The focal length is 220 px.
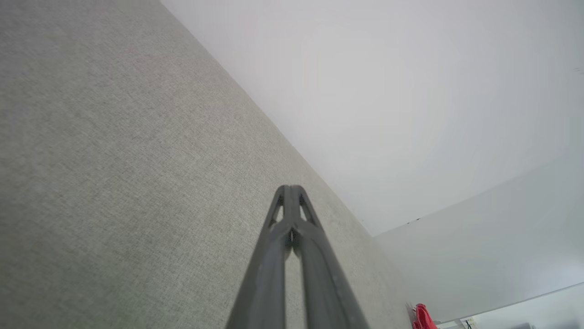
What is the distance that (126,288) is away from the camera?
5.43 inches

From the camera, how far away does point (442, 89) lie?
22.21 inches

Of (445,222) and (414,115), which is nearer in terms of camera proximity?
(414,115)

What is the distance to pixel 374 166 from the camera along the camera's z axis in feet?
2.322

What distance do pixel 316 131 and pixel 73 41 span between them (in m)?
0.535

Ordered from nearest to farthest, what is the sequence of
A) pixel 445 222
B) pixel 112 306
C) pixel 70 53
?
pixel 112 306 < pixel 70 53 < pixel 445 222

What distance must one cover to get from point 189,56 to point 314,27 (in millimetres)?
307

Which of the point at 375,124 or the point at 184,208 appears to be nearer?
the point at 184,208

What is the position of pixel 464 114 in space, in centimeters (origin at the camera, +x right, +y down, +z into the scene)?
(46.8, -11.7, 59.6)

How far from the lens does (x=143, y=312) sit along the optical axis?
139 millimetres

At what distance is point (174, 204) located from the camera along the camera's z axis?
0.187 m

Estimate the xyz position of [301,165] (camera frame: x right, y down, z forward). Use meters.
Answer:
(0.022, 0.014, 0.436)

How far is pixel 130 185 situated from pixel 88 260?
0.183 ft

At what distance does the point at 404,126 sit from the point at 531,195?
540 millimetres

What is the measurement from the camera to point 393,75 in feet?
1.823

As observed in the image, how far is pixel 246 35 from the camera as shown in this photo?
1.727 feet

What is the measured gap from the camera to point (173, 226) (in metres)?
0.177

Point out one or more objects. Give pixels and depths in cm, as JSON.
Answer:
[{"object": "garment", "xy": [423, 317], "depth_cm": 48.1}]
